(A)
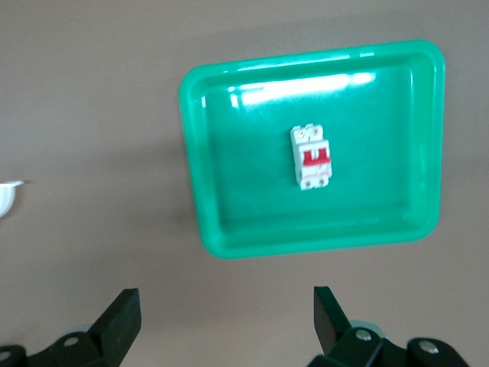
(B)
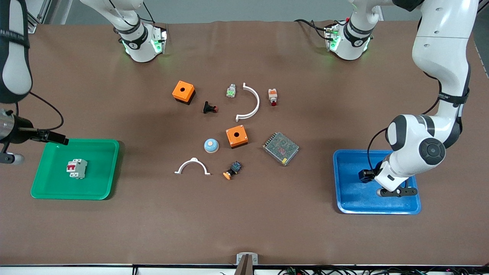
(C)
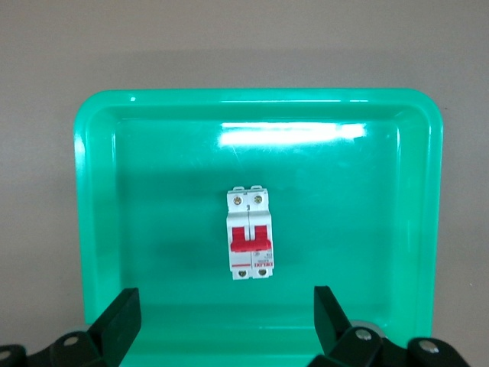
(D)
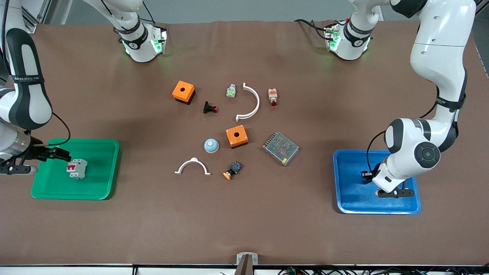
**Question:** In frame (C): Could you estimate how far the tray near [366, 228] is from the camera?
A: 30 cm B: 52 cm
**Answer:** A: 30 cm

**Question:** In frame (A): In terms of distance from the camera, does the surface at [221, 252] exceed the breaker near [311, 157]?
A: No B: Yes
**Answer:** B: Yes

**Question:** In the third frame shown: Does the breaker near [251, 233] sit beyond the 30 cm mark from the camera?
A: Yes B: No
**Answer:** B: No

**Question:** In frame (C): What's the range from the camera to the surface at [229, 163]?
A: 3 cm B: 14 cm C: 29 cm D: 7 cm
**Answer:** C: 29 cm

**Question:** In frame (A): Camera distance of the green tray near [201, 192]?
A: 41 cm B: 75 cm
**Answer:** A: 41 cm

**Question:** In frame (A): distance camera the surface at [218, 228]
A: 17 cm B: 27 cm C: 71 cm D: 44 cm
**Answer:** D: 44 cm

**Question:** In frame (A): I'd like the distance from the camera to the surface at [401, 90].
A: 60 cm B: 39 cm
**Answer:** B: 39 cm

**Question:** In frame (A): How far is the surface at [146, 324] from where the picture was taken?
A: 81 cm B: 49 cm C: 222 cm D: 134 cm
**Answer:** B: 49 cm

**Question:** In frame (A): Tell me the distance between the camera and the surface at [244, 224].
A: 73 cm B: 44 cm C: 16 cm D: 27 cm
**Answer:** B: 44 cm

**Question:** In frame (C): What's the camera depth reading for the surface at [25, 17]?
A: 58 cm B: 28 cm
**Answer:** B: 28 cm

